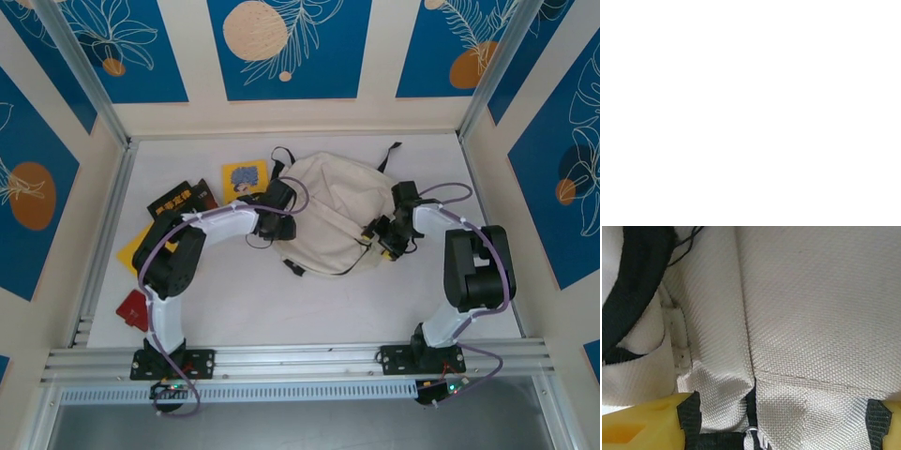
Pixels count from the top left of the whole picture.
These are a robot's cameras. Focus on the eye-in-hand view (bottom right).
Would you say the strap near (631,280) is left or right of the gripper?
The lateral correction needed for the strap near (631,280) is to the left.
